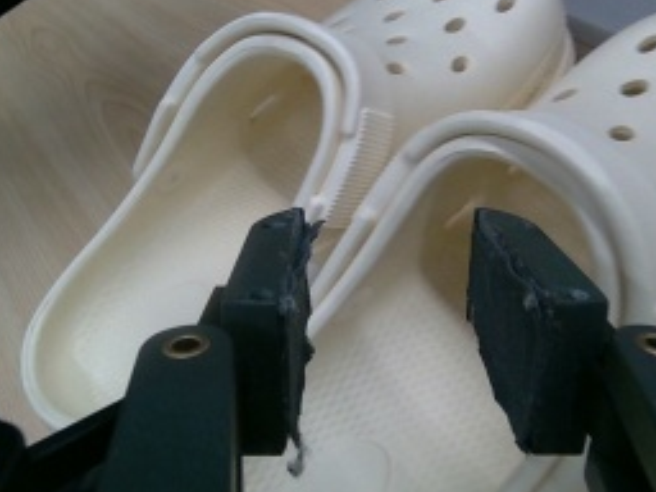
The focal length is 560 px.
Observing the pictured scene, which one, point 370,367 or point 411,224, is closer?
point 411,224

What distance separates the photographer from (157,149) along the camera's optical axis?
8.45 inches

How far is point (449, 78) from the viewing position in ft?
0.620

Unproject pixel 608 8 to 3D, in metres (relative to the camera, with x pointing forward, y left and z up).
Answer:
(0.262, -0.137, 0.116)

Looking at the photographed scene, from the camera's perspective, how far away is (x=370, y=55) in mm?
165

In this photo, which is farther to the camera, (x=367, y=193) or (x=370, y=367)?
(x=370, y=367)

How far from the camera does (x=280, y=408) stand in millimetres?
79

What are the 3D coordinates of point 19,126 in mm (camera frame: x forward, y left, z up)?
(354, 195, 76)

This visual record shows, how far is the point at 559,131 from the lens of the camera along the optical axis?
119 mm

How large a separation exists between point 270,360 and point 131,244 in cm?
15.8

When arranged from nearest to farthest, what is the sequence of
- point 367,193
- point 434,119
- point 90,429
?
point 90,429 → point 367,193 → point 434,119

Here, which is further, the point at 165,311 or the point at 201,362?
the point at 165,311

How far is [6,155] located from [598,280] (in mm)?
346

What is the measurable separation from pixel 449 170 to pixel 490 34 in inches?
3.11

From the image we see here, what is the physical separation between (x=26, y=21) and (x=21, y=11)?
0.064ft

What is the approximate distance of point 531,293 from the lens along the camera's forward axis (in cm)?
7.8

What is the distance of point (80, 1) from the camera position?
1.358ft

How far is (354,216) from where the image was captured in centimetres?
15.8

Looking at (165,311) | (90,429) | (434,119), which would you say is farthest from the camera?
(165,311)

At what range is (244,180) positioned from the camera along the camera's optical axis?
0.230 meters

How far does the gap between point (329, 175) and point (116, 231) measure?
98 mm

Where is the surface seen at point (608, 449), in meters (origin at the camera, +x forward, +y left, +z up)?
(0.073, -0.037, -0.027)

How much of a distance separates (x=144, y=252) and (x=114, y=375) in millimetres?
48
